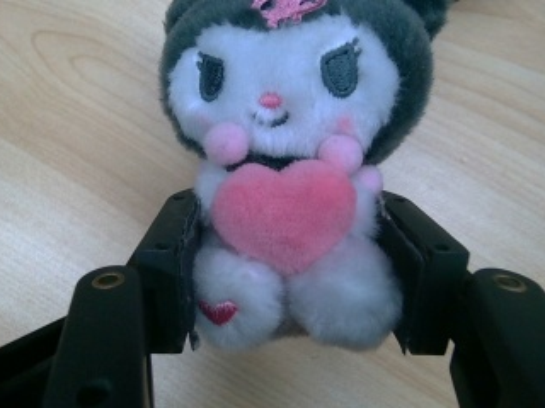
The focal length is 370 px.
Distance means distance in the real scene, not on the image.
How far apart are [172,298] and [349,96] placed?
58 mm

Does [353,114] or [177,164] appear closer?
[353,114]

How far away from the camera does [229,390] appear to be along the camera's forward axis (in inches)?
5.84

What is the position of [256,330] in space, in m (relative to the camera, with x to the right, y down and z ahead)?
(-0.004, 0.029, 0.083)

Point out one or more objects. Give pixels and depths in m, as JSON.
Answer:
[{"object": "small plush toy", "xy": [292, 160], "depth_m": 0.086}]

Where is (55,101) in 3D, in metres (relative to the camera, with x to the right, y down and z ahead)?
(-0.097, -0.046, 0.159)

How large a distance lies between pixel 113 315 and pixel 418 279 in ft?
0.195

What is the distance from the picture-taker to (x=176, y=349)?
0.079 metres

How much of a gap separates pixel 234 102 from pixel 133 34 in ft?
0.378

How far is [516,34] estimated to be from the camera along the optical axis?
184mm

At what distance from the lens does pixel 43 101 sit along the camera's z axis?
159 millimetres

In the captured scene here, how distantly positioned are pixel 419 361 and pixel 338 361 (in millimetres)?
35

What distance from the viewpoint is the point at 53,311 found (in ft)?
0.479

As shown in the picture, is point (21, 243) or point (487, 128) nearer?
point (21, 243)

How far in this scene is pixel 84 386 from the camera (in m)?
0.047

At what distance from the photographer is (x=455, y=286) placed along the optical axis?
77 mm

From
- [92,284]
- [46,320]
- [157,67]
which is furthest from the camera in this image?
[157,67]

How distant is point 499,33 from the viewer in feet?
0.602
